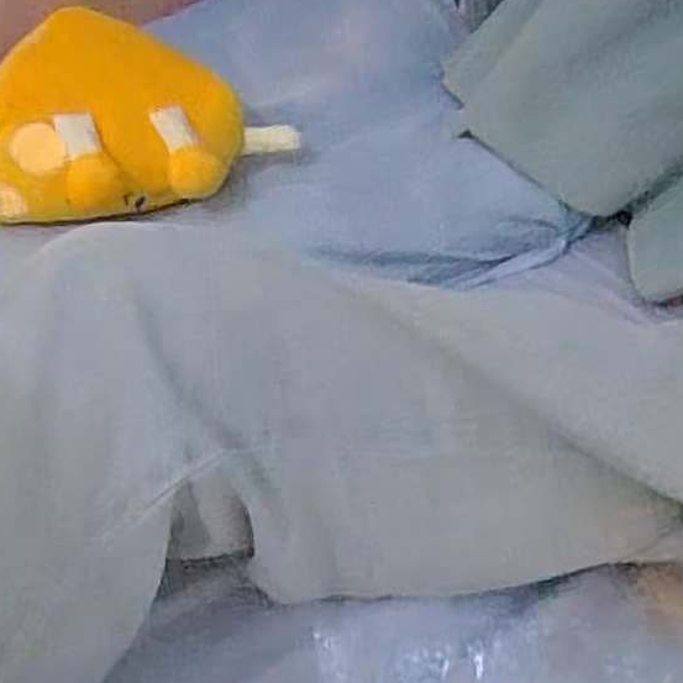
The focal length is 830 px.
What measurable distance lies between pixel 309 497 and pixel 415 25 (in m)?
0.597

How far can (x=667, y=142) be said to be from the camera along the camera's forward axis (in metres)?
0.619

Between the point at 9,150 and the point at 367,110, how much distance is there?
0.975 ft

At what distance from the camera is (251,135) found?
2.044 feet

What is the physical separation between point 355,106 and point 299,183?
0.374ft

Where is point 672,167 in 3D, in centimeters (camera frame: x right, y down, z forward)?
(23.9, -13.0, 62.9)

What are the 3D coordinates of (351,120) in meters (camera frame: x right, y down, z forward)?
(0.006, -0.187, 0.694)

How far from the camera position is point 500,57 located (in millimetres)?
652

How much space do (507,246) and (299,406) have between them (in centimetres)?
32.7

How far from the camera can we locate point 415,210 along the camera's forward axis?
642mm

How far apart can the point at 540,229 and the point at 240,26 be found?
380 millimetres

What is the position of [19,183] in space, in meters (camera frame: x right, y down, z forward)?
(-0.227, -0.112, 0.559)

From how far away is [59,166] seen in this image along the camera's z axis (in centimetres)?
55.6

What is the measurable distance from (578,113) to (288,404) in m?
0.375

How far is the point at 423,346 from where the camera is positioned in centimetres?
41.4

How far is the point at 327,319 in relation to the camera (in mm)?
398

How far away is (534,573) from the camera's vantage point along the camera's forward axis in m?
0.462

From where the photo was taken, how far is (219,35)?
829mm
